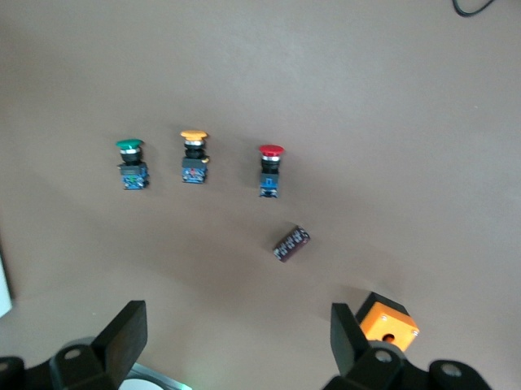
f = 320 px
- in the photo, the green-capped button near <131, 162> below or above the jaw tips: above
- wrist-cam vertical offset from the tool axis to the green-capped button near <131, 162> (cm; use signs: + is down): -7.3
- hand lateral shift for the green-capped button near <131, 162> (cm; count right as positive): -19.4
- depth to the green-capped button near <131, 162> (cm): 49.9
